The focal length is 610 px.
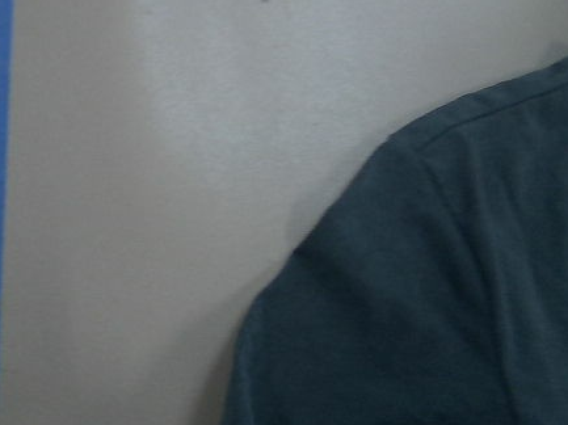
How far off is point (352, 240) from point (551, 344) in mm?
99

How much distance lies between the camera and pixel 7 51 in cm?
24.6

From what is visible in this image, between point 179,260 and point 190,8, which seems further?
point 190,8

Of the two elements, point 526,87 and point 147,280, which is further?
point 526,87

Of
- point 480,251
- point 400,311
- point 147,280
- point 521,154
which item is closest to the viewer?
point 147,280

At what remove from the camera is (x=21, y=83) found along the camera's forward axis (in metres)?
0.243

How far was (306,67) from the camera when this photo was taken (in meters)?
0.292

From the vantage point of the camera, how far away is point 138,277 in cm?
22.8

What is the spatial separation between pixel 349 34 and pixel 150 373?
0.627 ft

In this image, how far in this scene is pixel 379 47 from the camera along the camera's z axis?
31.2 cm

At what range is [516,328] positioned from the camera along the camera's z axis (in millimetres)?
267

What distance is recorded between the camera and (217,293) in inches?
9.30

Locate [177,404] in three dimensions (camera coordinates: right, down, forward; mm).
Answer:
(-38, 68, 216)

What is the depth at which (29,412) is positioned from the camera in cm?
20.0

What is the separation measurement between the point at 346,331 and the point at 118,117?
12.8 centimetres

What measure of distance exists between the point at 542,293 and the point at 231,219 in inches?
5.68

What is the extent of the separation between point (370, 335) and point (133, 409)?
96mm

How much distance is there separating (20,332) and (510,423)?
0.628ft

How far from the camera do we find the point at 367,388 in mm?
239

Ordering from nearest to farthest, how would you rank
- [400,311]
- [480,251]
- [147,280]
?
[147,280]
[400,311]
[480,251]

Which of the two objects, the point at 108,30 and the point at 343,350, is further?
the point at 108,30

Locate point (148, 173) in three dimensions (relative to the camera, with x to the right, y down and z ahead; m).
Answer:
(-0.055, -0.016, 0.246)

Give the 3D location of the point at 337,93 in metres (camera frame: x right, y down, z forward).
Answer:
(0.025, -0.056, 0.292)
